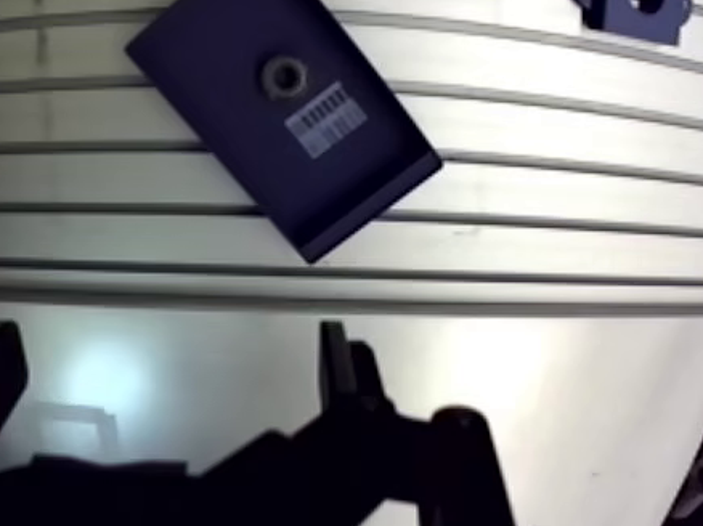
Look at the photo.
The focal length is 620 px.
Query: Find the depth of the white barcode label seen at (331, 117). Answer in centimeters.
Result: Approximately 44.1 cm.
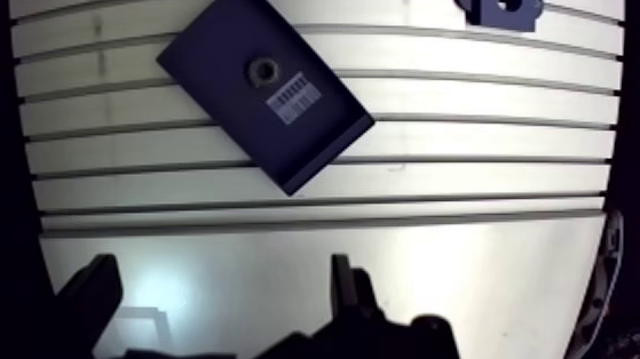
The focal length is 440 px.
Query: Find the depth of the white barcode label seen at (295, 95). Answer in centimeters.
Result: Approximately 46.4 cm.
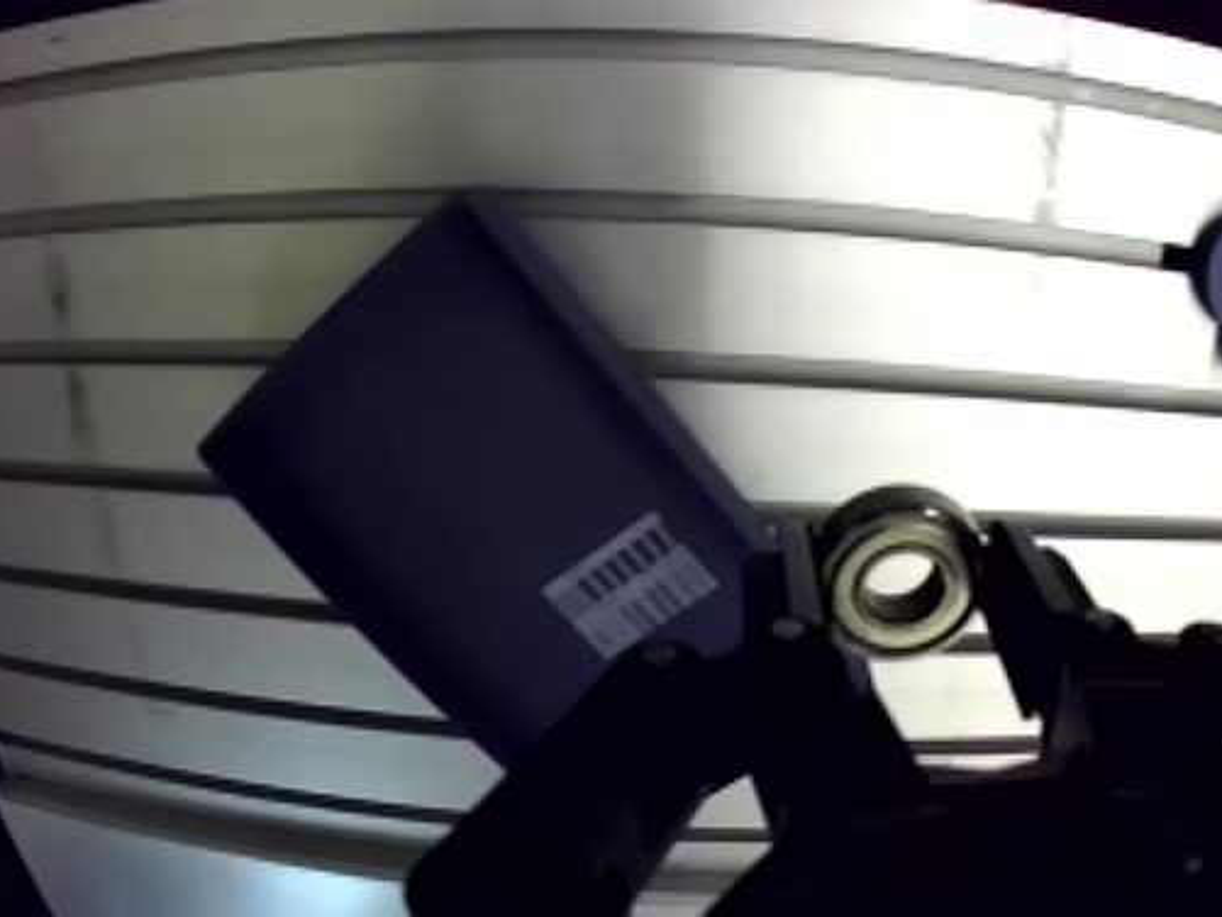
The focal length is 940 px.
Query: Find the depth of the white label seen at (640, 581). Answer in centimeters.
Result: Approximately 31.7 cm.
